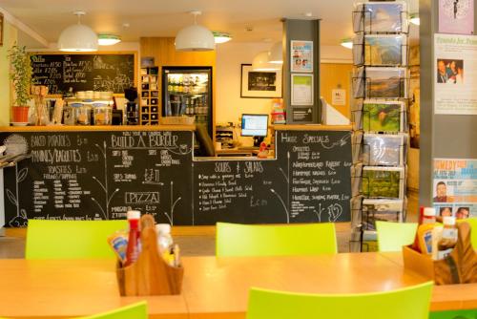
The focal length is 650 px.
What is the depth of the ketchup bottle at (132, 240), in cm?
196.3
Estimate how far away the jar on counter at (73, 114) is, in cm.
724.2
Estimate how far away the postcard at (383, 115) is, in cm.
421.1
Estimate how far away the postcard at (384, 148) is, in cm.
423.4
